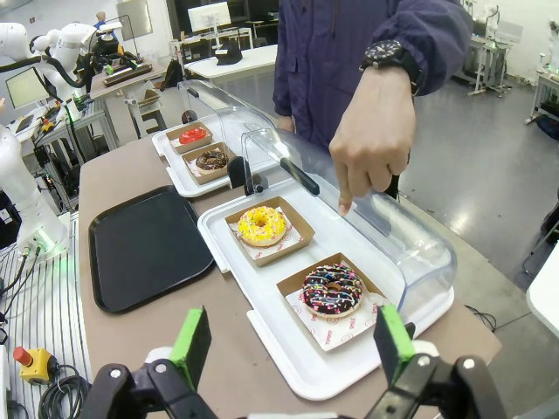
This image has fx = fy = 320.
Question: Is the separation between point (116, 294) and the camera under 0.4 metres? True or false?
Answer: False

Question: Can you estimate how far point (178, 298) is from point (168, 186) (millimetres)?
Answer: 361 millimetres

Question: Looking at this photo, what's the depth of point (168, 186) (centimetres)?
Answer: 79.0 centimetres

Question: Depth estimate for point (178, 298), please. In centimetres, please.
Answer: 52.8 centimetres

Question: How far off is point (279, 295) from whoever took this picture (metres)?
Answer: 0.499 metres

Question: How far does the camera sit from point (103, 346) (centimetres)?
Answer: 46.6 centimetres

